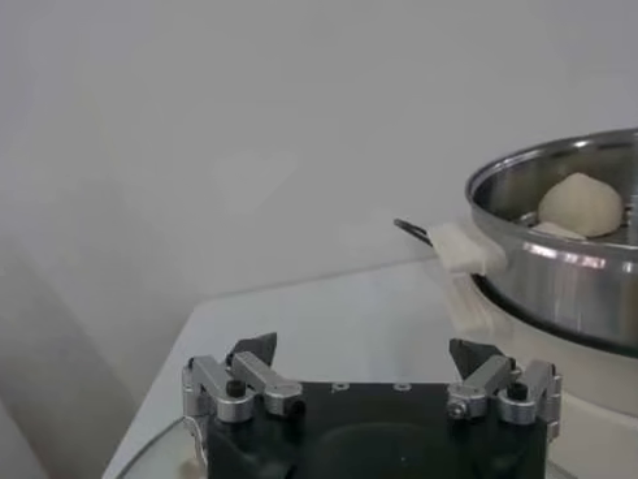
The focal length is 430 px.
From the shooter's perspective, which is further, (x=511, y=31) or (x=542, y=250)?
(x=511, y=31)

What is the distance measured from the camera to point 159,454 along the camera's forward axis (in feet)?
1.520

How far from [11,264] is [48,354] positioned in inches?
7.44

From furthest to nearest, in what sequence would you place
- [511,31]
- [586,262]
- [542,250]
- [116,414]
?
[116,414], [511,31], [542,250], [586,262]

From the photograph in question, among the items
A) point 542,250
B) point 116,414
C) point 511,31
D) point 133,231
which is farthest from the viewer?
point 116,414

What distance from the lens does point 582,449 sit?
12.11 inches

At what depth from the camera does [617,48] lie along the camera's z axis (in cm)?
58.9

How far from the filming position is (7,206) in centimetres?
70.8

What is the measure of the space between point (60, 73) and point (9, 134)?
0.128 metres

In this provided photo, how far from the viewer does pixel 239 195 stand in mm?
701

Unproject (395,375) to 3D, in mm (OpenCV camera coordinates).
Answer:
(90, 158, 495)

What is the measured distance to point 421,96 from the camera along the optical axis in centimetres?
63.2

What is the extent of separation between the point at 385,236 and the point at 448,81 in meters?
0.262

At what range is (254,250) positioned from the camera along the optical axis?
73.8 centimetres

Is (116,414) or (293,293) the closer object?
(293,293)

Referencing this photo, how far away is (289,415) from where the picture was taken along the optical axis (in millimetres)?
149

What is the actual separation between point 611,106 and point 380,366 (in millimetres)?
526

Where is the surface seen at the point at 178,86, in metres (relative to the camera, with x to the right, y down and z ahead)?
(-0.205, -0.224, 0.637)

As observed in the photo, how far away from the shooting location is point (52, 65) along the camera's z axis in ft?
2.060

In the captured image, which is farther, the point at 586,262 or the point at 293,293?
the point at 293,293

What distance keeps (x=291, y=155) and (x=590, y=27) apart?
1.532 ft

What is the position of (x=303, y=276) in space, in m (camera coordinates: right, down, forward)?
(-0.026, 0.065, 0.756)

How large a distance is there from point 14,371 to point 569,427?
0.939m
